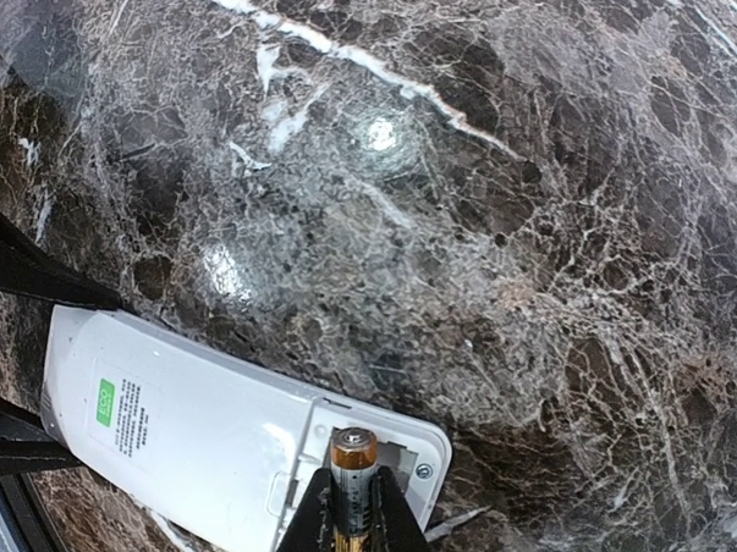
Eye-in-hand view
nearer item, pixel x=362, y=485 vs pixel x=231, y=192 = Pixel x=362, y=485
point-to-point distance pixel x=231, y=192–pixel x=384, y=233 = 51 mm
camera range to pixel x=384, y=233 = 113 mm
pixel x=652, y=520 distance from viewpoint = 88 mm
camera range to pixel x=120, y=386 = 108 mm
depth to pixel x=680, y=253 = 94 mm
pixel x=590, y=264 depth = 100 mm
